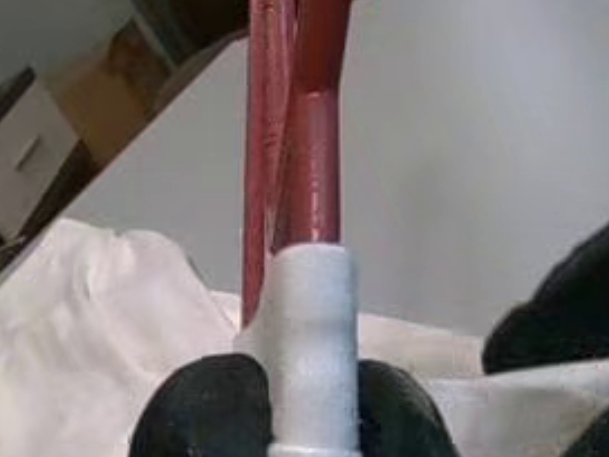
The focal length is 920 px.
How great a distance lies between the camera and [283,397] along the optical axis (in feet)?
0.25

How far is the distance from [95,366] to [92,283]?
105mm

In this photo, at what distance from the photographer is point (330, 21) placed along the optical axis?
8.9 cm

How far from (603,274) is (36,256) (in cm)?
55.2

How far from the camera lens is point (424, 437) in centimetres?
7.5

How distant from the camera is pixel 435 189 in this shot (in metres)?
0.47

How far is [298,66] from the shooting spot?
3.58 inches

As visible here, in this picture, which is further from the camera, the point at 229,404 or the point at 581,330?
the point at 581,330

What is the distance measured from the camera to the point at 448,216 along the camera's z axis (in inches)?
17.23

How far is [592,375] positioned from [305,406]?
0.556 ft

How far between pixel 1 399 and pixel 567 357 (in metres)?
0.38

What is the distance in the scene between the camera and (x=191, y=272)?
0.52 metres

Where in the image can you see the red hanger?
(294,45)

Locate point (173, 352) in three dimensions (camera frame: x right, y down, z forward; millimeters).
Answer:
(-66, 62, 450)

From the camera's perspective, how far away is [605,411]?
0.657 feet

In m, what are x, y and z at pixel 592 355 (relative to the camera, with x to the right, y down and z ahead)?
(0.077, 0.035, 0.252)
